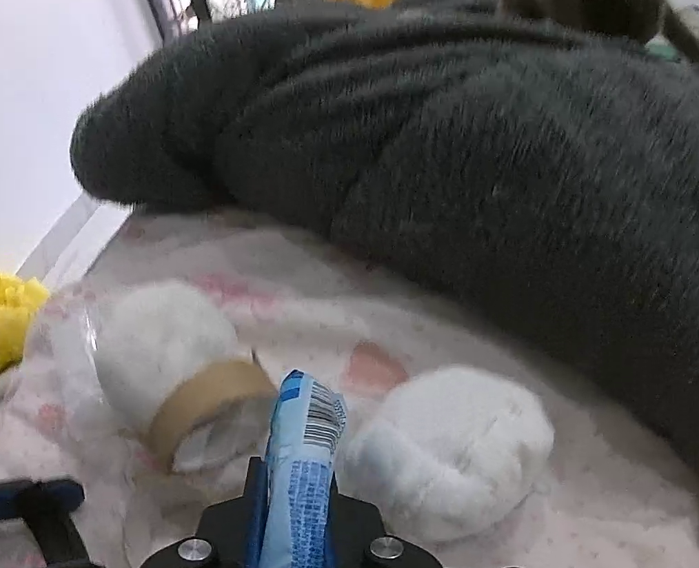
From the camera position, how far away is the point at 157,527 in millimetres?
134

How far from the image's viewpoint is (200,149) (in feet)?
0.899

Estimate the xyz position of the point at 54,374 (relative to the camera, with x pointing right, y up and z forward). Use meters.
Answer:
(-0.171, -0.047, 0.199)

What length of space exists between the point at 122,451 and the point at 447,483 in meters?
0.141

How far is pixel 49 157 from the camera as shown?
45.44 inches

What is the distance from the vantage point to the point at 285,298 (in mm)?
229

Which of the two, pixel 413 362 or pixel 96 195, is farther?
pixel 96 195

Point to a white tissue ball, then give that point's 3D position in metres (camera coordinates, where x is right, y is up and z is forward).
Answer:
(450,461), at (0.032, -0.053, 0.119)

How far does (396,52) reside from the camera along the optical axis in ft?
0.678

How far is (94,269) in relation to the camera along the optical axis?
0.288 meters

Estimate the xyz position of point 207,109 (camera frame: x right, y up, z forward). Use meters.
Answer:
(-0.088, 0.119, 0.252)

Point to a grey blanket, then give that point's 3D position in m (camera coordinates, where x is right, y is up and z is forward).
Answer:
(498, 168), at (0.064, 0.051, 0.169)

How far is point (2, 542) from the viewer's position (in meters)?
0.119

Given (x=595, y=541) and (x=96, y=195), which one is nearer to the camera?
(x=595, y=541)

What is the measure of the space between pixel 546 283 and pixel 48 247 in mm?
1451

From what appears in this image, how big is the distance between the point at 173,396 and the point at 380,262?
0.448 ft

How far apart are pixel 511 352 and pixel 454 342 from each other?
29 mm

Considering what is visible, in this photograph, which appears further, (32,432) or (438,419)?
(32,432)

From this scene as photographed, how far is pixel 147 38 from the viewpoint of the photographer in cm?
170.9
